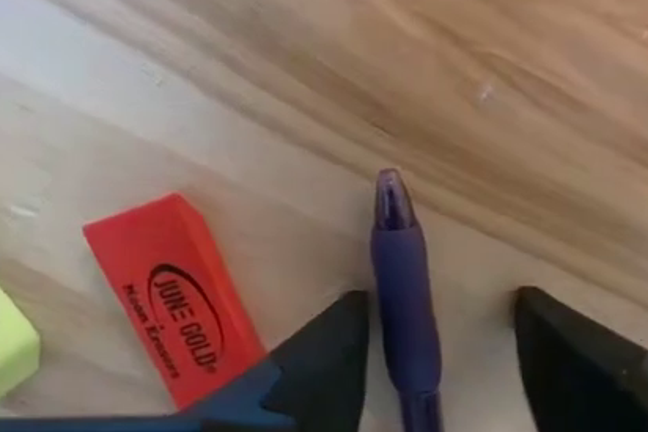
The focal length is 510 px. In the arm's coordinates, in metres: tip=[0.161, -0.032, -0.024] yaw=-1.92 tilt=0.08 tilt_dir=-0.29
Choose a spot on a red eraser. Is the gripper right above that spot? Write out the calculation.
Red eraser: pixel (176, 299)
Spot straight below the gripper: (447, 309)
Gap right in the image ~ -0.051 m
Gap up in the image ~ 0.009 m
Image right, in the arm's axes = (cos(yaw), sin(yaw)) = (cos(-1.92), sin(-1.92)) = (-0.342, -0.940)
Image up, in the arm's axes = (-sin(yaw), cos(yaw)) = (0.940, -0.342)
Move = gap right * image right + gap up * image up = -0.051 * (-0.342, -0.940) + 0.009 * (0.940, -0.342) = (0.026, 0.045) m
Goal = tip + move = (0.161, -0.032) + (0.026, 0.045) = (0.187, 0.013) m
Length of the move = sqrt(0.026**2 + 0.045**2) = 0.052 m
Lined up (within 0.02 m)? 0.052 >= 0.02, so no
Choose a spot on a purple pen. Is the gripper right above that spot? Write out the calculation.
Purple pen: pixel (408, 333)
Spot straight below the gripper: (447, 309)
Gap right in the image ~ -0.008 m
Gap up in the image ~ 0.002 m
Image right, in the arm's axes = (cos(yaw), sin(yaw)) = (cos(-1.92), sin(-1.92)) = (-0.342, -0.940)
Image up, in the arm's axes = (-sin(yaw), cos(yaw)) = (0.940, -0.342)
Move = gap right * image right + gap up * image up = -0.008 * (-0.342, -0.940) + 0.002 * (0.940, -0.342) = (0.005, 0.007) m
Goal = tip + move = (0.161, -0.032) + (0.005, 0.007) = (0.166, -0.025) m
Length of the move = sqrt(0.005**2 + 0.007**2) = 0.009 m
Lined up (within 0.02 m)? 0.009 < 0.02, so yes
